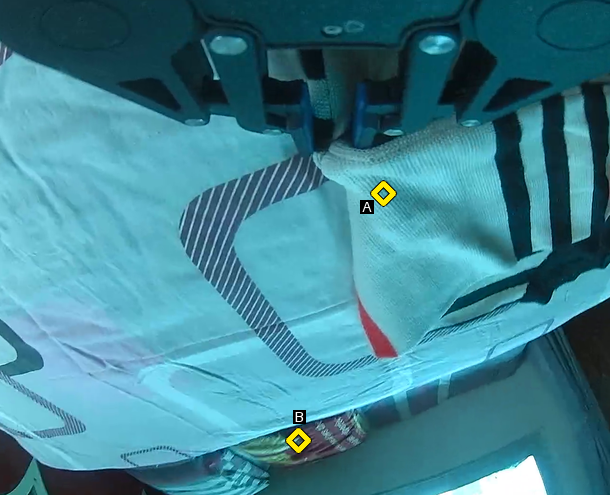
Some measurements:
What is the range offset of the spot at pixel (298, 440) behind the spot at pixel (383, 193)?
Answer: 101.3cm
